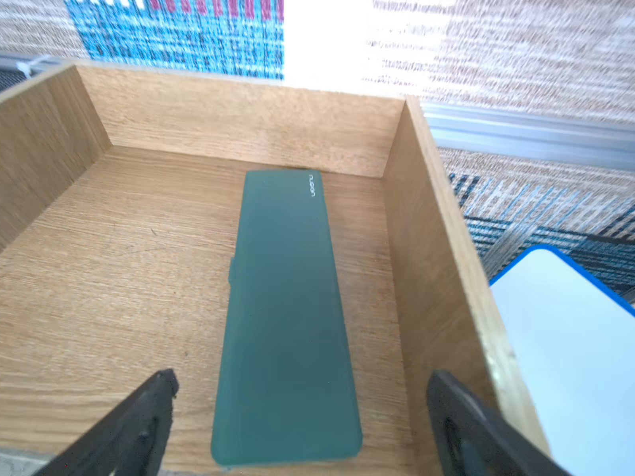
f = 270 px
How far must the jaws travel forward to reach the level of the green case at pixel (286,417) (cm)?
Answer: 1.4 cm.
